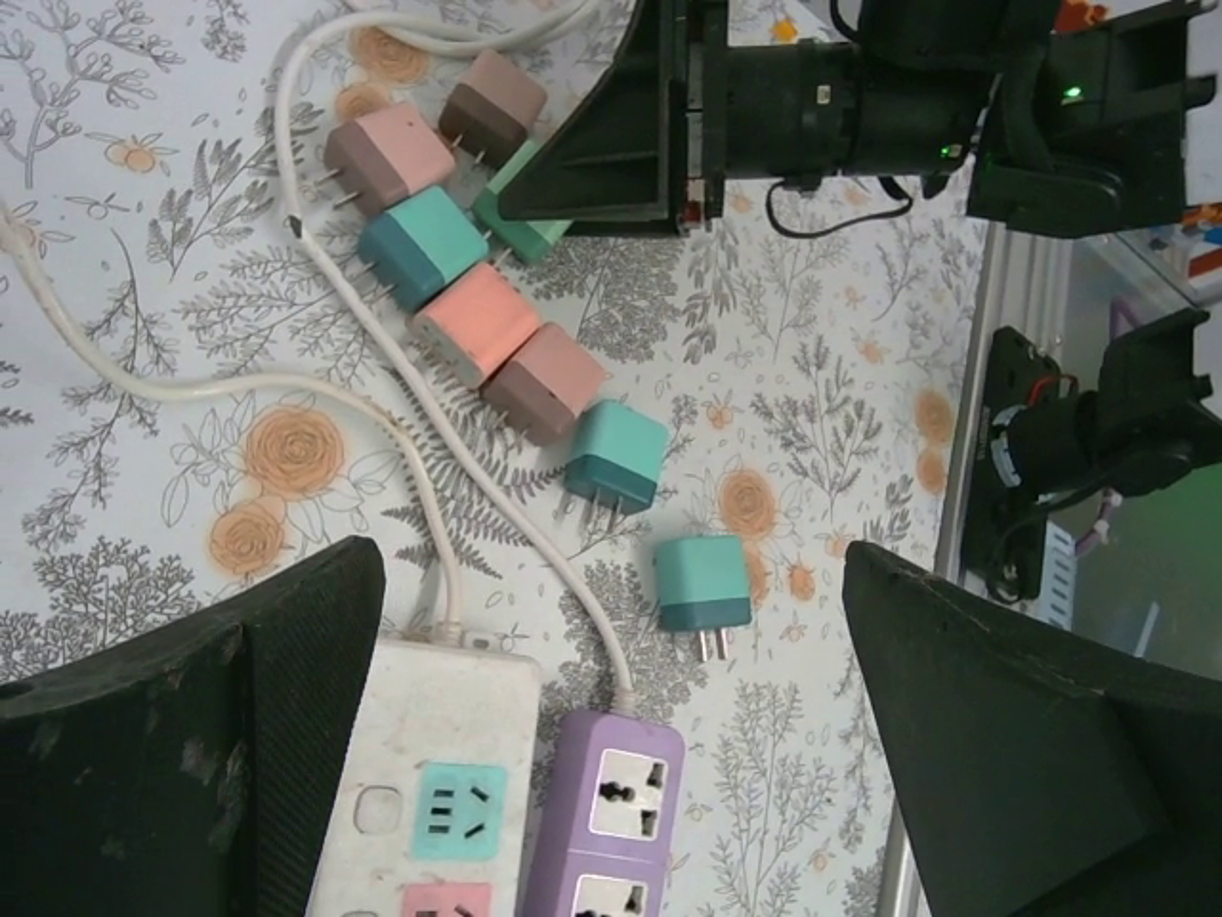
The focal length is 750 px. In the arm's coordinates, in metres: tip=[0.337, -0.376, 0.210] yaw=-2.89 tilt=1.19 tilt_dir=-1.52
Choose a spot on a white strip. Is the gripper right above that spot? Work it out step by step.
White strip: at (411, 698)
Going straight down, the gripper lands at: (410, 616)
Error right in the picture ≈ -0.003 m
Error up in the picture ≈ -0.032 m
Picture right, in the arm's axes = (cos(yaw), sin(yaw)) = (cos(-2.89), sin(-2.89)) = (-0.969, -0.249)
Picture up, in the arm's axes = (-sin(yaw), cos(yaw)) = (0.249, -0.969)
Move = error right × picture right + error up × picture up = -0.003 × (-0.969, -0.249) + (-0.032) × (0.249, -0.969) = (-0.005, 0.032) m
Target = tip + move = (0.337, -0.376) + (-0.005, 0.032) = (0.332, -0.344) m
Distance to move = √((-0.005)² + 0.032²) = 0.032 m
Lined up (within 0.02 m)? 0.032 ≥ 0.02, so no
